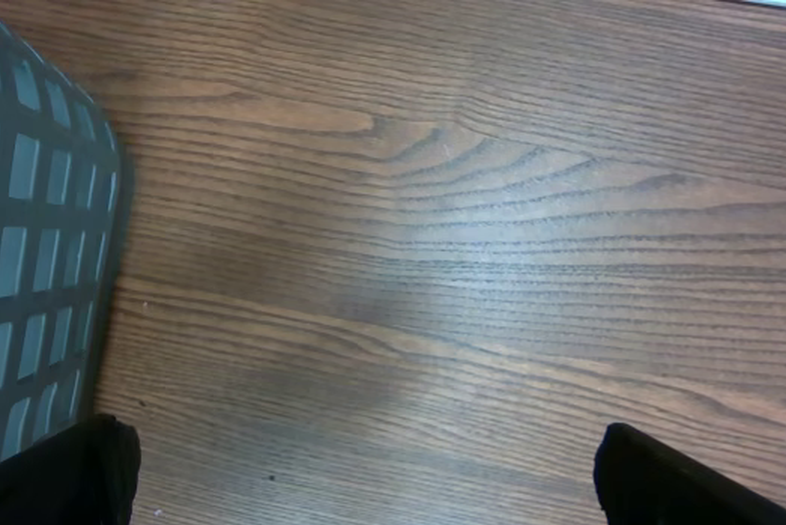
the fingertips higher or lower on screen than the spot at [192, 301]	lower
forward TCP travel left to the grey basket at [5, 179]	92 millimetres
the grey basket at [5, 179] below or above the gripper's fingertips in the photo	above
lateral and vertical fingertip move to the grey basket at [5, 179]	left by 121 millimetres / up by 28 millimetres
